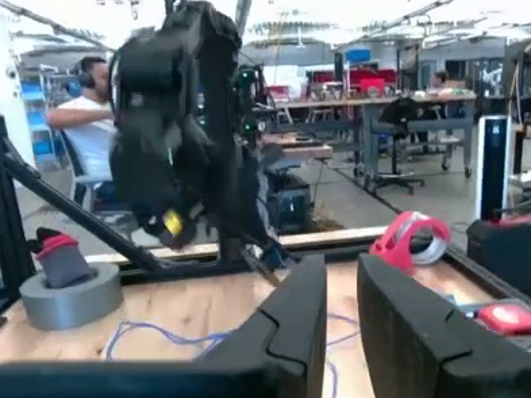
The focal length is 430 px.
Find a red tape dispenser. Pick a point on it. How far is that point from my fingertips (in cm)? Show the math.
Where the fingertips would meet: at (344, 276), depth ≈ 10.9 cm
Red tape dispenser: at (391, 247), depth ≈ 75.8 cm
Forward = object depth − fingertip depth = 75.8 − 10.9 = 64.9 cm
Right of the fingertips ≈ 14.6 cm
Down from the fingertips ≈ 5.9 cm
Straight-line distance = √(forward² + right² + down²) = √(64.9² + 14.6² + 5.9²) = 66.8 cm
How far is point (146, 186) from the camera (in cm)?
44.7
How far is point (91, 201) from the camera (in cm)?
268.0
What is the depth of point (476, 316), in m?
0.548
